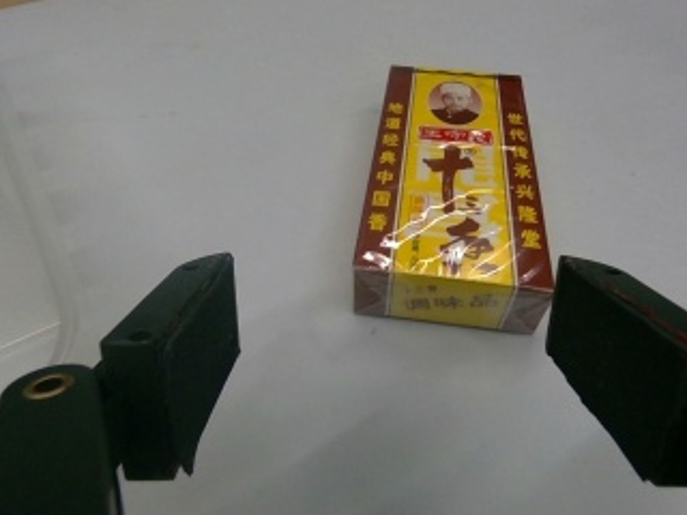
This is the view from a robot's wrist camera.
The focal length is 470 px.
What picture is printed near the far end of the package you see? An oval portrait of a person
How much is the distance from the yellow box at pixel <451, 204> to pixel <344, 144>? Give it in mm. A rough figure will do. The vector from the yellow box at pixel <451, 204> to pixel <344, 144> has a length of 78 millimetres.
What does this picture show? A small yellow and dark red box with Chinese writing lies on a white surface between my dark gripper fingers.
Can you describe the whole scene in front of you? I see a plain white surface with a shiny, plastic-wrapped box lying on it, printed in yellow and dark red with Chinese characters. My two dark gripper fingers reach in from the left and right sides. At the left edge there is part of a whitish, translucent object.
